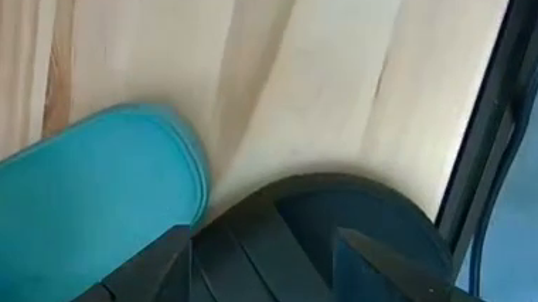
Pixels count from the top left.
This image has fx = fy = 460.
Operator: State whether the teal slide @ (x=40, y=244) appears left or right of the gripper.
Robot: left
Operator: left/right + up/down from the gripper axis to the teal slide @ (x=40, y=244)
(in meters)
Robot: left: 0.115 meters and down: 0.071 meters
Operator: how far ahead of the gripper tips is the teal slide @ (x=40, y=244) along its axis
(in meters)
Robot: 0.129 meters
